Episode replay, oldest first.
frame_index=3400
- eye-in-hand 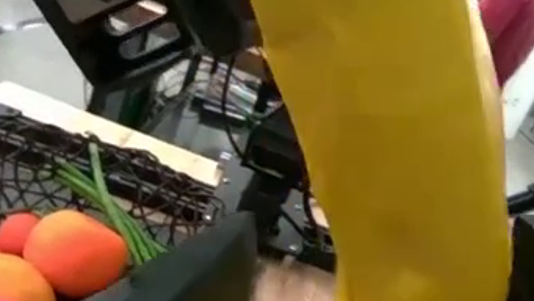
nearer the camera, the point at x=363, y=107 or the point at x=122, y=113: the point at x=363, y=107
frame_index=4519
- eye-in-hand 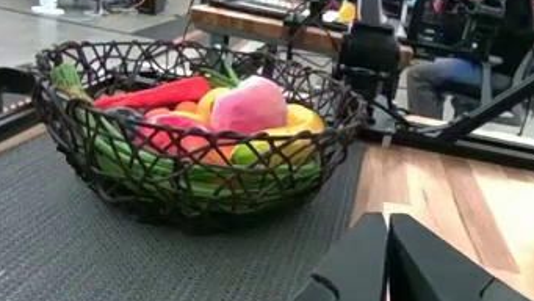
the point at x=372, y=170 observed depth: 631 mm
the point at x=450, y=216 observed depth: 539 mm
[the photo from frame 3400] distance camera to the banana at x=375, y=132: 79 mm
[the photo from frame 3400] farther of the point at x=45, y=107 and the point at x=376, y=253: the point at x=45, y=107
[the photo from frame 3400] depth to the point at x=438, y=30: 75 mm
